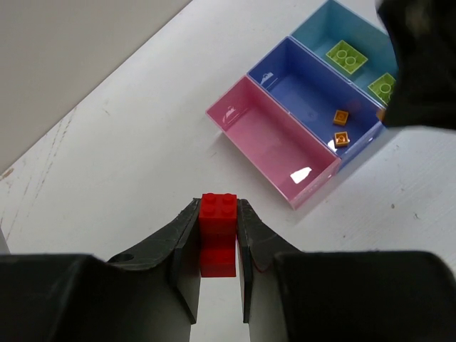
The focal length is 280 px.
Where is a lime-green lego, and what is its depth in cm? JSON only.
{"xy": [343, 55], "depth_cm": 39.0}
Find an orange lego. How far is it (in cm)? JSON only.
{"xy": [340, 138], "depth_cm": 37.4}
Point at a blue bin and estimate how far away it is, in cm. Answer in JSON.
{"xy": [303, 83], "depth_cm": 41.3}
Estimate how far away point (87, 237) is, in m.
0.457
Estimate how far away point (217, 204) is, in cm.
12.7
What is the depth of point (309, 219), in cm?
36.9
